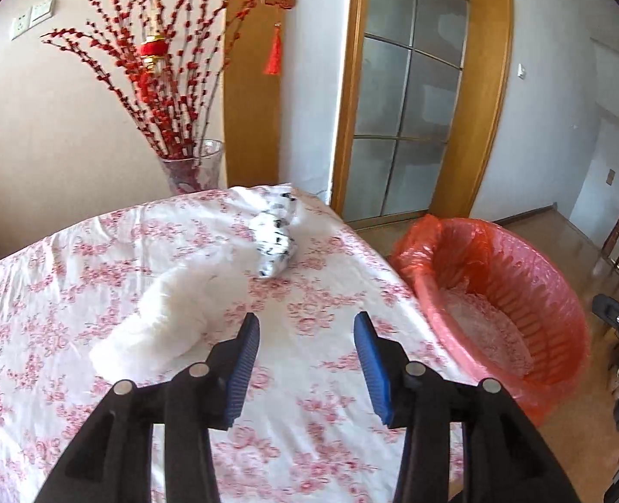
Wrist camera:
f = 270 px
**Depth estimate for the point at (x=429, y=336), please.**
0.203 m

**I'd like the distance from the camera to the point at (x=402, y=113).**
1.176 m

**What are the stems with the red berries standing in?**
The red-berried stems are standing in a clear vase.

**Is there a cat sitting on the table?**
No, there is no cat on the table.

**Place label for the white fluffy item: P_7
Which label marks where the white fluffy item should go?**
P_7

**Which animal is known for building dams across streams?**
The beaver

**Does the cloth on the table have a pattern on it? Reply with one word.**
Yes

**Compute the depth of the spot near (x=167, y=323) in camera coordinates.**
0.158 m

